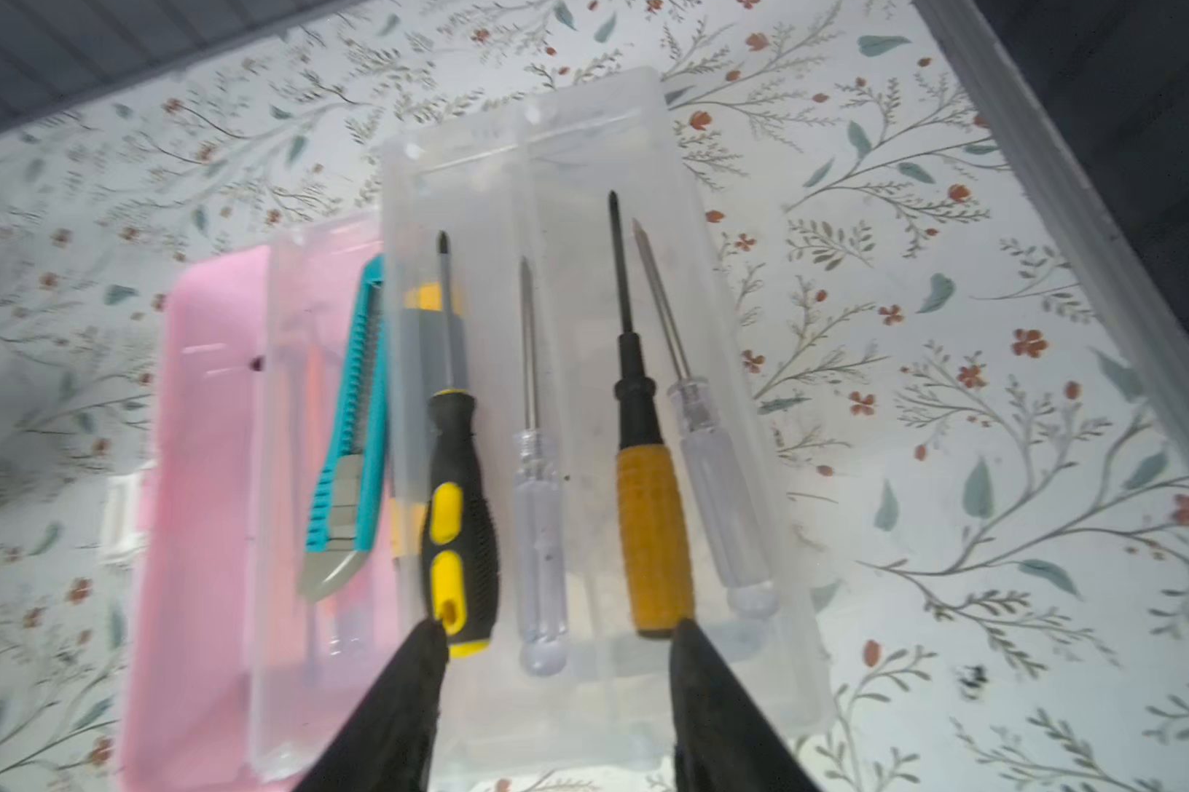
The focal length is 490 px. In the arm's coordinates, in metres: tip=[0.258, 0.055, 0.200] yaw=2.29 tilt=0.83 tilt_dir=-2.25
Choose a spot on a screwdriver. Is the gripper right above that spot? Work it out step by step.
Screwdriver: pixel (458, 529)
Where the gripper would land: (616, 588)
Offset right in the image ≈ -0.042 m
Offset up in the image ≈ 0.023 m
Image right, in the arm's axes = (cos(yaw), sin(yaw)) = (cos(2.29), sin(2.29)) = (-0.659, 0.752)
Image up, in the arm's axes = (-sin(yaw), cos(yaw)) = (-0.752, -0.659)
Move = offset right · image right + offset up · image up = -0.042 · (-0.659, 0.752) + 0.023 · (-0.752, -0.659) = (0.010, -0.047) m
Target = tip + move = (0.258, 0.055) + (0.010, -0.047) = (0.268, 0.008) m
Distance to move = √(0.010² + (-0.047)²) = 0.048 m
Lined up (within 0.02 m)? 0.048 ≥ 0.02, so no
